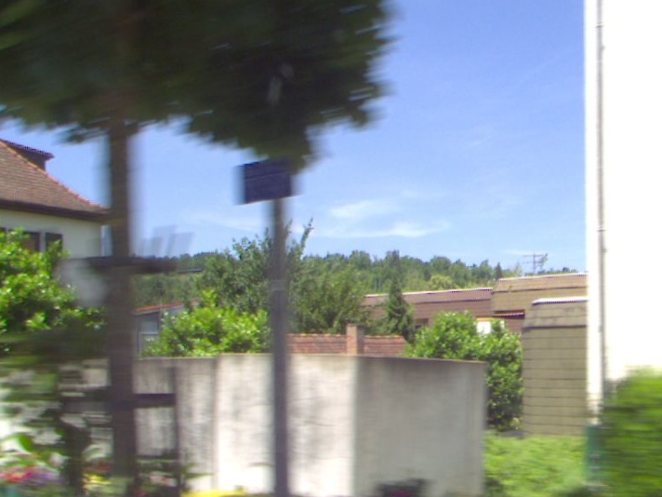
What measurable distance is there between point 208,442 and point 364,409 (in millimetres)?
1793

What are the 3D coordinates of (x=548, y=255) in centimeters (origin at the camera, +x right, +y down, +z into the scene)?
(1397, 41, 5762)

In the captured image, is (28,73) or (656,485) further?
(656,485)

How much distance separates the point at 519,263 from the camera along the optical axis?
52543 mm

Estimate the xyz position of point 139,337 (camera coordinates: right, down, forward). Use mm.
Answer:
(-651, 303, 3252)

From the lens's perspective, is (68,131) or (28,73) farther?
(68,131)

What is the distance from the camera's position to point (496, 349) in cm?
3743

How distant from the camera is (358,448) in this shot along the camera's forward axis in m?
8.17

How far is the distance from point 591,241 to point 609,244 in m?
0.20

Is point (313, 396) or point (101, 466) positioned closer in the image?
point (101, 466)

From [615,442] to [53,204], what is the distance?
2792cm

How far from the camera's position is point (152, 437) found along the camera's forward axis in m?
3.33

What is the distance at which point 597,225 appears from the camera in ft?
30.2

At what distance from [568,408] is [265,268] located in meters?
28.0

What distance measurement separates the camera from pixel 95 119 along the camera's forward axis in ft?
11.5

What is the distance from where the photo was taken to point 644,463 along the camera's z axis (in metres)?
3.66

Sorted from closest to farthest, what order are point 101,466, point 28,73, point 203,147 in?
1. point 28,73
2. point 101,466
3. point 203,147

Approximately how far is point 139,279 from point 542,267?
56251 millimetres

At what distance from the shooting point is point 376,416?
27.5ft

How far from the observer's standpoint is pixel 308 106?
11.5 feet

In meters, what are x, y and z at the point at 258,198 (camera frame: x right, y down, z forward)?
(-0.36, -0.24, 4.85)

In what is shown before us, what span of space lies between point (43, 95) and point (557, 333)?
21399 millimetres

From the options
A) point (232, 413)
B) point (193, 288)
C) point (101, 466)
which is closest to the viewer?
point (101, 466)
